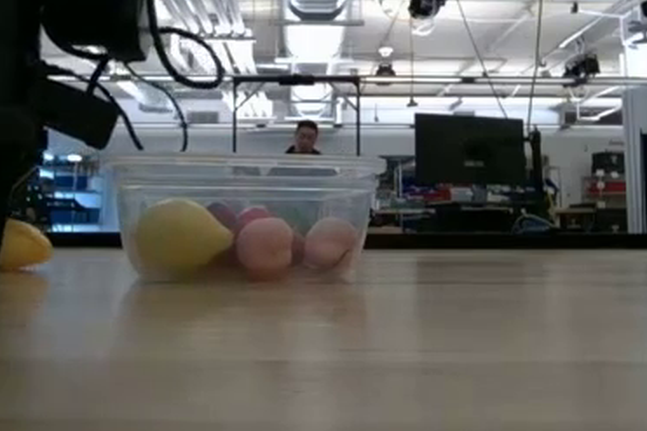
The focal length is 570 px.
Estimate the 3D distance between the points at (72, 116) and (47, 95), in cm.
2.1
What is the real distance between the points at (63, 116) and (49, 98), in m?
0.015
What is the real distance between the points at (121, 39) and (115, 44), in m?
0.009
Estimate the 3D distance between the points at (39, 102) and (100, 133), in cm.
4.5
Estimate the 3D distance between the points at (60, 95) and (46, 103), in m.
0.012
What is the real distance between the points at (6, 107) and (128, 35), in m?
0.111
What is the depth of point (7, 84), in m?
0.383
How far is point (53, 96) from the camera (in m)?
0.395
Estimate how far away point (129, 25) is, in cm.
40.0
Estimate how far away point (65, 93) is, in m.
0.401
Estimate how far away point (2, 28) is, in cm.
38.3
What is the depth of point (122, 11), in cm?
39.5
